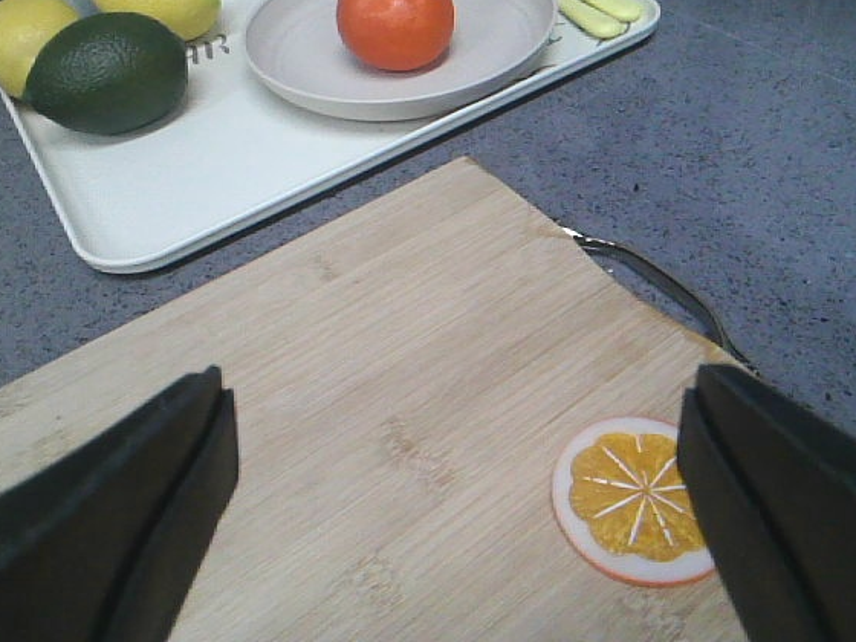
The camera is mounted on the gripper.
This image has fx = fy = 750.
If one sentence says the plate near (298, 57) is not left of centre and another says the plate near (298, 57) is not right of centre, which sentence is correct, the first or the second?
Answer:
the second
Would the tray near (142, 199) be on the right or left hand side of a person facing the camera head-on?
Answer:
right
